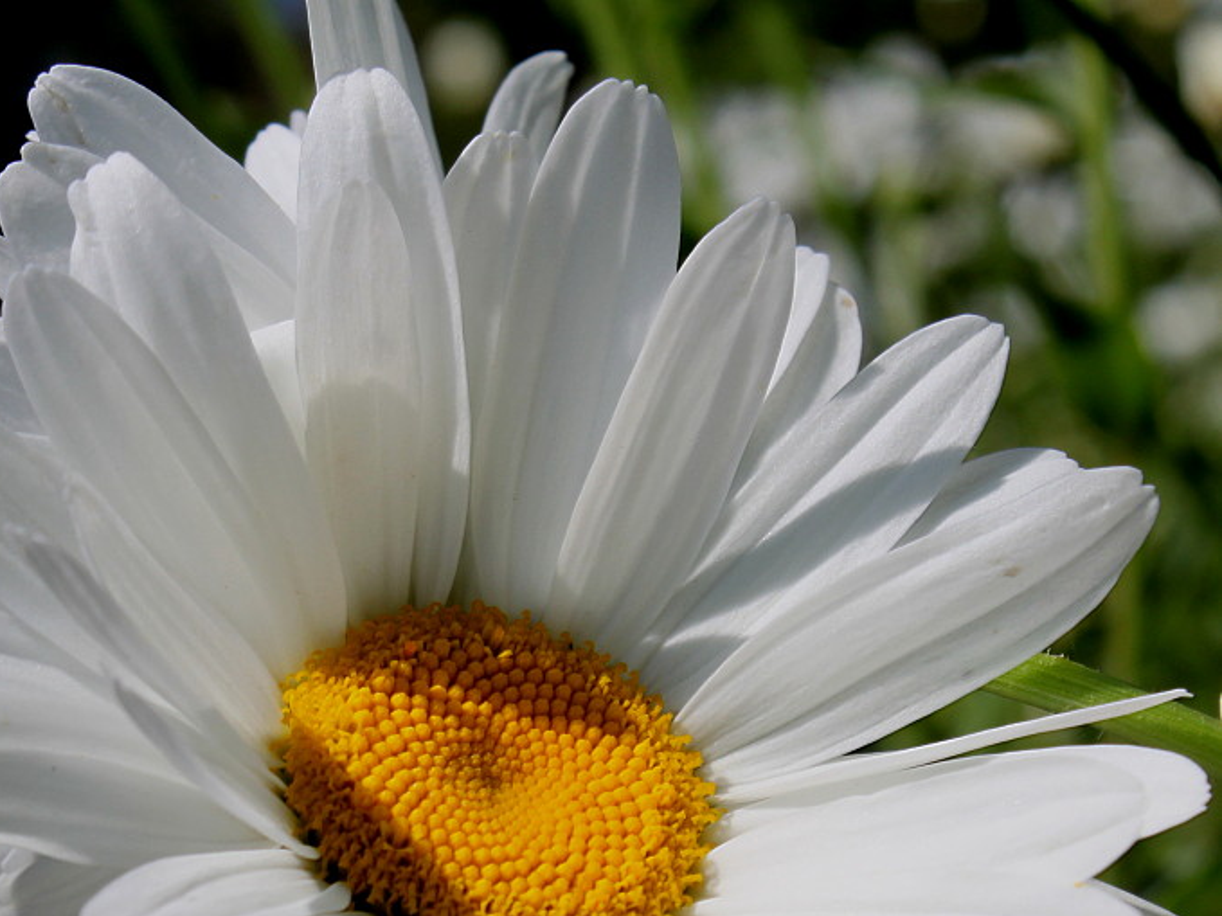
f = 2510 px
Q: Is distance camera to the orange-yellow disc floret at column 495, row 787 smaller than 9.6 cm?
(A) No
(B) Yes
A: (A) No
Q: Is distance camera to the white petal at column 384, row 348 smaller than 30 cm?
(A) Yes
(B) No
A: (A) Yes
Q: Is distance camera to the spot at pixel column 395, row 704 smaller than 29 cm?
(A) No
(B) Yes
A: (B) Yes
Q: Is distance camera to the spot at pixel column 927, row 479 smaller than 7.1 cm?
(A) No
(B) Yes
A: (A) No
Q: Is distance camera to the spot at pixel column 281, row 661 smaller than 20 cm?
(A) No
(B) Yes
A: (B) Yes
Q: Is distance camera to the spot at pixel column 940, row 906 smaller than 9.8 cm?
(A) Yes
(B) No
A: (B) No
